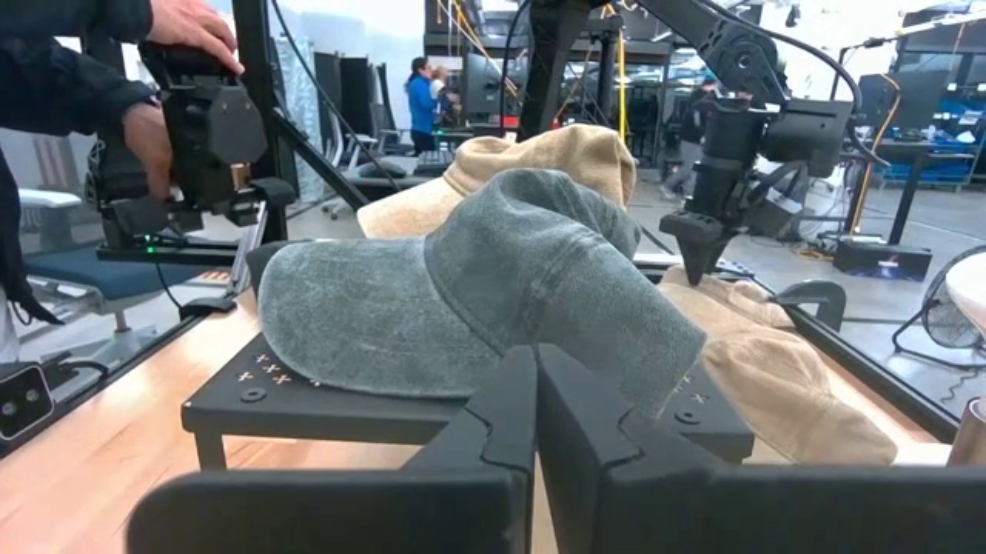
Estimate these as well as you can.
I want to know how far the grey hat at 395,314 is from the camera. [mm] 213 millimeters
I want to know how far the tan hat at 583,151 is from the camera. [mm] 307 millimeters
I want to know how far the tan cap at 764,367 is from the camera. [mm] 393 millimeters
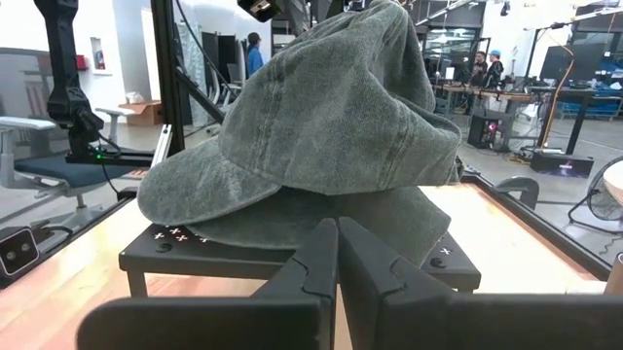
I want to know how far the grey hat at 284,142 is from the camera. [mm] 172 millimeters
